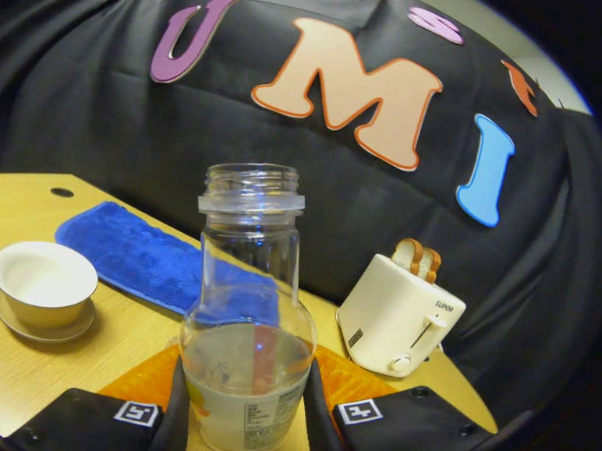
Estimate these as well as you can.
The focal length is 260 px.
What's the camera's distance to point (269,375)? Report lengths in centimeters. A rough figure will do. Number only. 8
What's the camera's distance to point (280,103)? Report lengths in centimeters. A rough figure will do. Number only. 42
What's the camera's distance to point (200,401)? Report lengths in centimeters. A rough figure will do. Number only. 7
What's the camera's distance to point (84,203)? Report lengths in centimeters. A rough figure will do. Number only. 38
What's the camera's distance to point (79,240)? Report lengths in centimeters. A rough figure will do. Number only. 22
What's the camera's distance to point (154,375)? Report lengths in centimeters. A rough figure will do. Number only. 8
